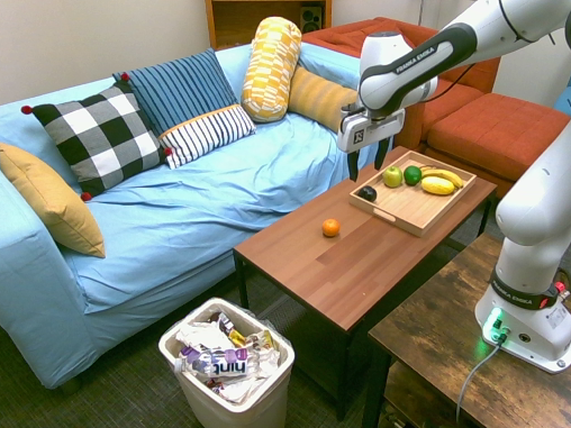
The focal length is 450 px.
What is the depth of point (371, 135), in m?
1.053
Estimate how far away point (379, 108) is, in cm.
86.6
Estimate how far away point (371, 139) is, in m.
1.061
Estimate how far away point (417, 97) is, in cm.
90.1
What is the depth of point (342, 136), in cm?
100.8
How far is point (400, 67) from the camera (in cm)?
80.9
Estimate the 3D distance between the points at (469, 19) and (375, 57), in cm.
24.1
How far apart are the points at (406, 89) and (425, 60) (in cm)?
6.5
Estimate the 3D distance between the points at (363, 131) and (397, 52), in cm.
19.5
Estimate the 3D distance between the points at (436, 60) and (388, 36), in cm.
19.1
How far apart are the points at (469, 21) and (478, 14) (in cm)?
1.8
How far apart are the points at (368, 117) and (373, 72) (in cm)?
17.6
